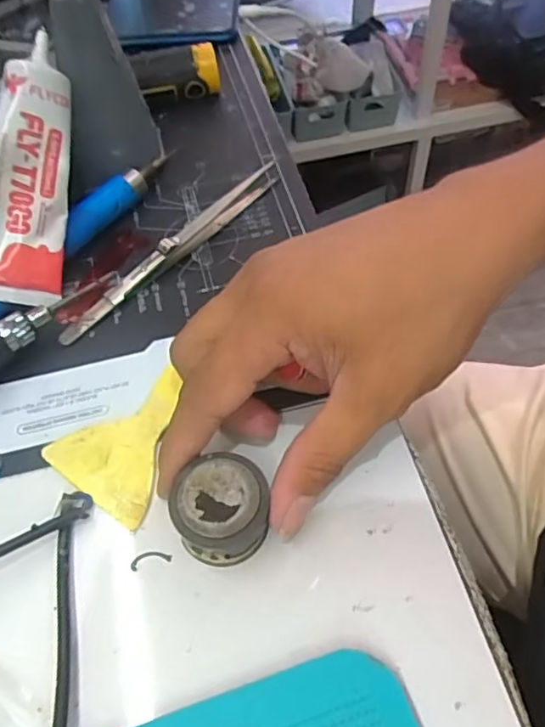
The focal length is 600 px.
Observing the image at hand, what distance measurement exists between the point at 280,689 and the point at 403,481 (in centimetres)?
9.4

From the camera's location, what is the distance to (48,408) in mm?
277

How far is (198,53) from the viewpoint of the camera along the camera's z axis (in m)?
0.39

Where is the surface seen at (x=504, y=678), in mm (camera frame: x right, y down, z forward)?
(82, 112, 211)

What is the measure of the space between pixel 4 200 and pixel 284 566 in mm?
217

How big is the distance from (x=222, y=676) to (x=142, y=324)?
16.7 centimetres

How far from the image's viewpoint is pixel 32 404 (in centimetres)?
27.8

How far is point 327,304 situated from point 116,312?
139 millimetres

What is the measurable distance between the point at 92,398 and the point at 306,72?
0.97 metres

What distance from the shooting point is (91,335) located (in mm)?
298

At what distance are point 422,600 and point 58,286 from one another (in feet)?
0.74

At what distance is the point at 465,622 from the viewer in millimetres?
221

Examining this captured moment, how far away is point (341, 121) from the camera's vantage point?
3.627 feet

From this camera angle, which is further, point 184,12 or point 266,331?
point 184,12

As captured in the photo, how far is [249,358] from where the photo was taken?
8.51 inches

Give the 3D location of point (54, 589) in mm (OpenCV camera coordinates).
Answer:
(-86, 89, 232)

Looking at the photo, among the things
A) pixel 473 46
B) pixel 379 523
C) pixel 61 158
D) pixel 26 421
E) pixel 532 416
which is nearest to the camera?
pixel 379 523

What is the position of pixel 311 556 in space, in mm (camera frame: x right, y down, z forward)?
(15, 76, 234)

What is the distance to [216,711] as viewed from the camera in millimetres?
204

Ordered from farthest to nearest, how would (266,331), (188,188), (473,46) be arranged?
(473,46)
(188,188)
(266,331)

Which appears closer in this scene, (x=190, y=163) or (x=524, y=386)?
(x=190, y=163)

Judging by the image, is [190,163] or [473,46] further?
[473,46]

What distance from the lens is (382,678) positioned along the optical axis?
8.21 inches
